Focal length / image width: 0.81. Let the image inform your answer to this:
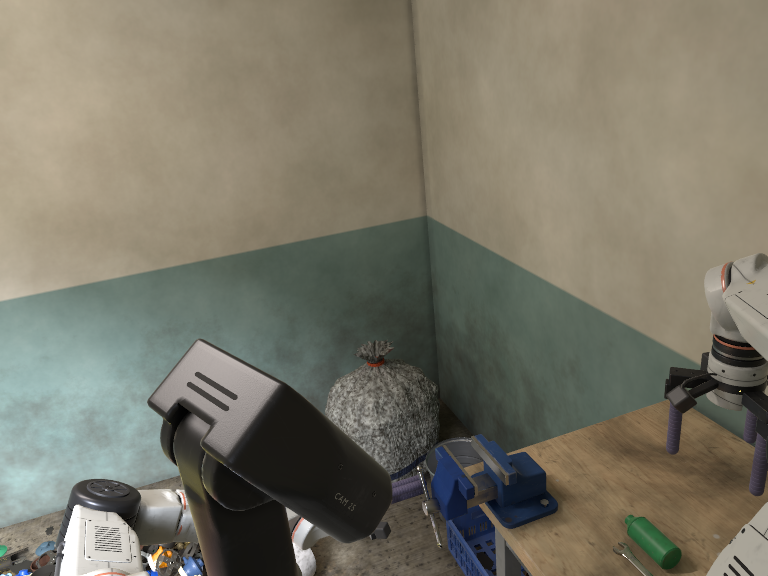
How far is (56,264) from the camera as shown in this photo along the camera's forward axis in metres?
2.431

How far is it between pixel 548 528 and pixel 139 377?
2012 mm

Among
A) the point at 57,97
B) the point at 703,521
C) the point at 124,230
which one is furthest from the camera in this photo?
the point at 124,230

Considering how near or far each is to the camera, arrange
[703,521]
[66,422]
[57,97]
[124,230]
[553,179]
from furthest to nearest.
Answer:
[66,422]
[124,230]
[57,97]
[553,179]
[703,521]

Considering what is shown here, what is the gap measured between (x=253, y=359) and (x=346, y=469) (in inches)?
100.60

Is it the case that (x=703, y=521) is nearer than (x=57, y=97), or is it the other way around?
(x=703, y=521)

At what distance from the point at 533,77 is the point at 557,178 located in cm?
31.5

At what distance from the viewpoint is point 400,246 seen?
292.9 centimetres

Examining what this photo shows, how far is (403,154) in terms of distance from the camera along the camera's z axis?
278.4cm

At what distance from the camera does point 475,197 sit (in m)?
2.420

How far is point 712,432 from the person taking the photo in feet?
4.790

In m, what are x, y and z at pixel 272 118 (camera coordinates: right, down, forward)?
(-0.453, -0.689, 2.535)

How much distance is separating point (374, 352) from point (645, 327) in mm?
1233

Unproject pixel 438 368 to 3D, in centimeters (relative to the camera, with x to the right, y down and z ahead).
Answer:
(28.2, 41.7, 323.2)

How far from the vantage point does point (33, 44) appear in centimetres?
217.3

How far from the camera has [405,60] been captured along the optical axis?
2648mm

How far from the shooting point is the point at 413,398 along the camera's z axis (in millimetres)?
2591

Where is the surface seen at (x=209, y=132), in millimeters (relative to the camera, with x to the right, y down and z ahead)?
(-691, -615, 2469)

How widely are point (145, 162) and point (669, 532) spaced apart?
2142mm

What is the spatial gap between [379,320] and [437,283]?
332 mm

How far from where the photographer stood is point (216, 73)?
2.407 meters

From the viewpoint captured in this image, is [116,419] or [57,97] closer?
[57,97]

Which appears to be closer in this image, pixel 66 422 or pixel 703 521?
pixel 703 521
